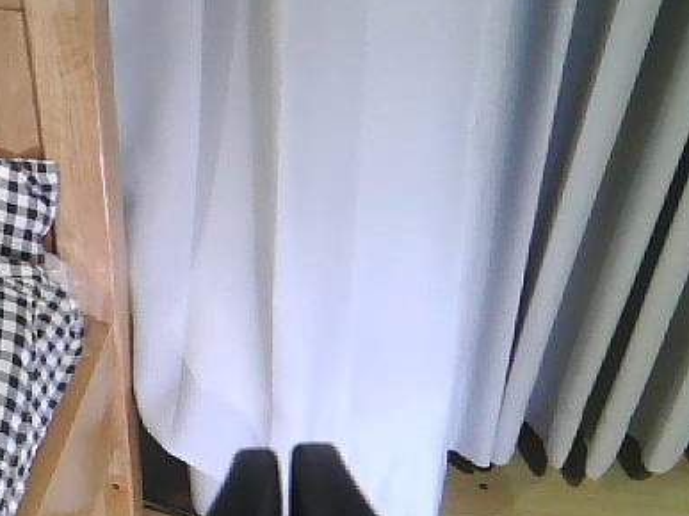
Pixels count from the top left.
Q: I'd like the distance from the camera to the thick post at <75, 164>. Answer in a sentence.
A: The camera is 878 millimeters from the thick post at <75, 164>.
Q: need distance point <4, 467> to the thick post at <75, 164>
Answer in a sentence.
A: My estimate is 334 millimeters.
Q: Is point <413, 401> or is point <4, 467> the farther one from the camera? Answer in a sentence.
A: The farther one is point <413, 401>.
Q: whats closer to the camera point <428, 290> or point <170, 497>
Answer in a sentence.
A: Point <428, 290> is nearer.
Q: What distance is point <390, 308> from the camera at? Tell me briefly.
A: Looks like 1058 millimeters.
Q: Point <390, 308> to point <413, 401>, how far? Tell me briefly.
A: Roughly 133 millimeters in a straight line.
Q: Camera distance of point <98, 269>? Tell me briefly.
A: Approximately 943 millimeters.
